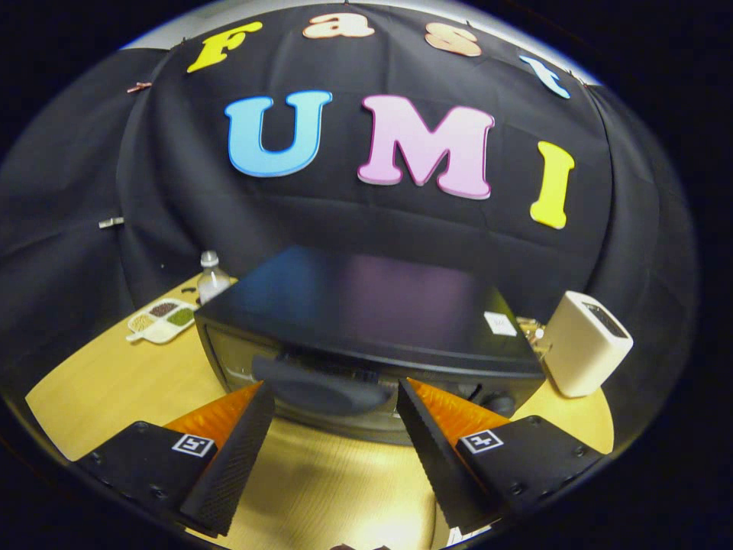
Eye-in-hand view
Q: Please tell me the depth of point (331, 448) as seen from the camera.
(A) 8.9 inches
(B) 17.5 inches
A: A
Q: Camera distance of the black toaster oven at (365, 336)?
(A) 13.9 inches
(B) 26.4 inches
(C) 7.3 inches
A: C
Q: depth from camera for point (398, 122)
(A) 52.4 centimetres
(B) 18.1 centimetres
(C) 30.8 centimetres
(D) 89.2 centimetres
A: A
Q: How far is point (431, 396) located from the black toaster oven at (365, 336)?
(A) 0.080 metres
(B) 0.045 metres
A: A
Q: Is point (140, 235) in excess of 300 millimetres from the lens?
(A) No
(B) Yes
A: B
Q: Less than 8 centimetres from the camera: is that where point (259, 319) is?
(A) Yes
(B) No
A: B
